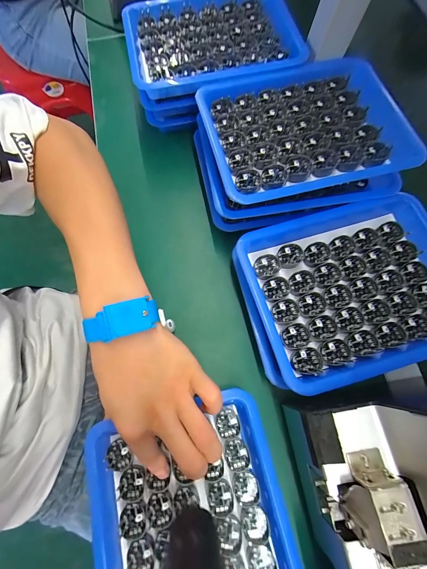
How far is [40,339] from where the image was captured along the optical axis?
34.2cm

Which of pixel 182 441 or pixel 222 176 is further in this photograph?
pixel 222 176

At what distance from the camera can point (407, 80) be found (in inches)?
46.17

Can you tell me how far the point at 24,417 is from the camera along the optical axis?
0.966ft

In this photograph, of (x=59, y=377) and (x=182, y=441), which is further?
(x=59, y=377)

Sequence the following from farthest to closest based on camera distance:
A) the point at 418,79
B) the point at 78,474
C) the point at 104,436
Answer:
the point at 418,79
the point at 78,474
the point at 104,436

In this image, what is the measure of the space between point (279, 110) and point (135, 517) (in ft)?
1.518

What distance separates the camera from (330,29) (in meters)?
0.411

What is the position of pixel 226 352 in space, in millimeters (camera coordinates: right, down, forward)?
(14, 79, 288)

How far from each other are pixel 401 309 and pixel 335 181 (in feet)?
0.489

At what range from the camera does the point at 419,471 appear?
0.621 ft

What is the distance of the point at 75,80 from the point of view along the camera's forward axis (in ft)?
2.437

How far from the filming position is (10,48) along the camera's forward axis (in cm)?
67.0

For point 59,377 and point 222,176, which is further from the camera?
point 59,377

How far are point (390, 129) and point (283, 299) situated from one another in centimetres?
21.2

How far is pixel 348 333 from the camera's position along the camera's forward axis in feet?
0.869

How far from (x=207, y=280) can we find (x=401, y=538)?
0.888 ft

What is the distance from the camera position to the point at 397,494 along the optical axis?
17.0 centimetres

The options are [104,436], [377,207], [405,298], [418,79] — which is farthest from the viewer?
[418,79]

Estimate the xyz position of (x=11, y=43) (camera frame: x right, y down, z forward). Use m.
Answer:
(-0.547, -0.648, 0.660)

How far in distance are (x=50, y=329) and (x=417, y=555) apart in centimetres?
43.0

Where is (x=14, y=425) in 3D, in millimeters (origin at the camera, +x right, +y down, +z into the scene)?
(-246, 175, 285)

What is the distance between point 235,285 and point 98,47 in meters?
0.503
